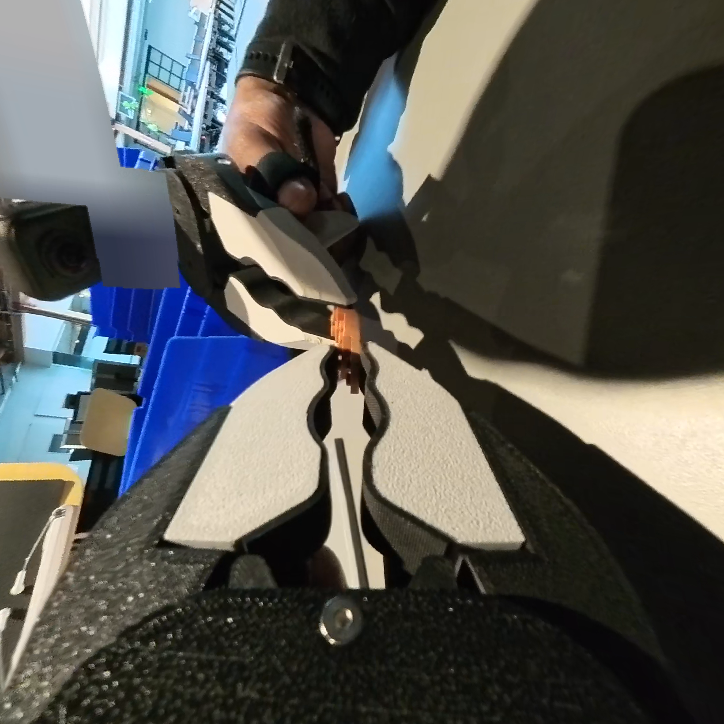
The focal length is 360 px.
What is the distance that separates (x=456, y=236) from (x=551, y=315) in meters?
0.071

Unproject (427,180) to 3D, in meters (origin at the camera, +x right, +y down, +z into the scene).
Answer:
(0.037, -0.104, 0.211)

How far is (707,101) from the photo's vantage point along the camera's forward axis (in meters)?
0.109

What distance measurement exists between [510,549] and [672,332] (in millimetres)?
83

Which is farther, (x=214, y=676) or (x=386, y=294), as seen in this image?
(x=386, y=294)

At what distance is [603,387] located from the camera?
113 mm

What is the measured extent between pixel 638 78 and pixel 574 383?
0.340 ft

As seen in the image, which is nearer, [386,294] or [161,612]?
[161,612]

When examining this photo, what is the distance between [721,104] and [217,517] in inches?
6.58

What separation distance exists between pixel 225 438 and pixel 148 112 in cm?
651.3

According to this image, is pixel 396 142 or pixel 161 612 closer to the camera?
pixel 161 612

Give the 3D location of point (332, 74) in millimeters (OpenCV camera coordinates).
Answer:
(-20, -188, 241)

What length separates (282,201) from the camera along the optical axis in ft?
0.569

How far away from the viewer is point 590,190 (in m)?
0.131

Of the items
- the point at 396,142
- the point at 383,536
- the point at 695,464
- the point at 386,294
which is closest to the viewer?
the point at 383,536

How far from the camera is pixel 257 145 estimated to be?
0.205 m

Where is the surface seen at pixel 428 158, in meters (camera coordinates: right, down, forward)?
(0.038, -0.118, 0.214)

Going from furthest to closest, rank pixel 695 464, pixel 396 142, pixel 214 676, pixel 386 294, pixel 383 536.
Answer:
pixel 396 142
pixel 386 294
pixel 695 464
pixel 383 536
pixel 214 676

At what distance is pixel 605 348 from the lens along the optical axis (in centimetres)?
11.5

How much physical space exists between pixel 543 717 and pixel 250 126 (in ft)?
0.873

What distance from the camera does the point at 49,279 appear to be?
0.565 ft

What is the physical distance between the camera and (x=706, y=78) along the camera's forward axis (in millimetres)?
111

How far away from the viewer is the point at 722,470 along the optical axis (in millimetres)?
88
